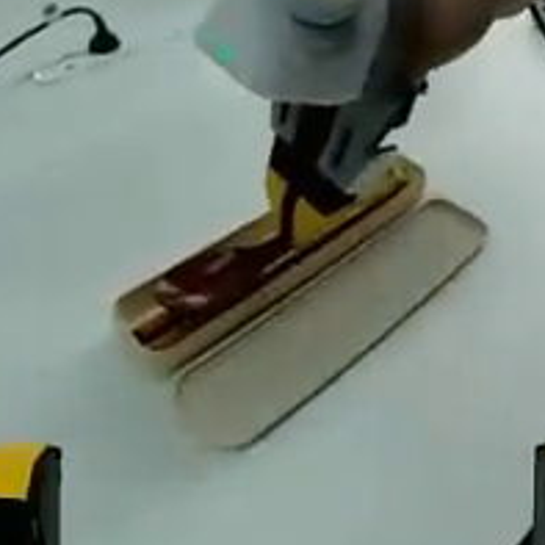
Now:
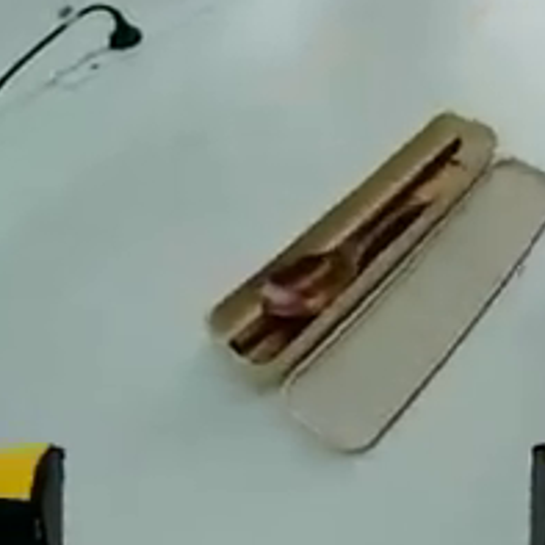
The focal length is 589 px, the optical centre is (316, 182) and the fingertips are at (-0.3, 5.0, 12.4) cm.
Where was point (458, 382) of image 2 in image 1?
[349, 398]
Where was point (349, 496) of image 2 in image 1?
[227, 491]
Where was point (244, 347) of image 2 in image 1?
[147, 337]
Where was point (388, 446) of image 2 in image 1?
[268, 449]
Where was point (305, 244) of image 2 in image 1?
[219, 249]
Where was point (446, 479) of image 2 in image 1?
[318, 489]
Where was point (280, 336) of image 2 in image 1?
[179, 330]
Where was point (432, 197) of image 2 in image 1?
[353, 224]
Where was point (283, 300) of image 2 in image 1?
[189, 299]
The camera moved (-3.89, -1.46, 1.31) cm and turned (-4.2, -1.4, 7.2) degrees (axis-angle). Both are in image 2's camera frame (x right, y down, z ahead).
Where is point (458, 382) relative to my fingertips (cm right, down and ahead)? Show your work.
In image 1: (349, 398)
Lens distortion: too large to triangulate
Estimated depth ≈ 29.1 cm
Right of the camera ≈ 7.5 cm
Down from the camera ≈ 10.5 cm
Offset = (right, down, depth) - fingertips = (7.5, 10.5, 29.1) - (-0.3, 5.0, 12.4) = (7.8, 5.5, 16.7) cm
Between the fingers? no
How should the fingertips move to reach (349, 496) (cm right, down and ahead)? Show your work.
In image 1: (227, 491)
Lens distortion: too large to triangulate
Estimated depth ≈ 25.0 cm
Right of the camera ≈ 1.6 cm
Down from the camera ≈ 14.9 cm
Offset = (right, down, depth) - fingertips = (1.6, 14.9, 25.0) - (-0.3, 5.0, 12.4) = (1.9, 9.9, 12.6) cm
Between the fingers? no
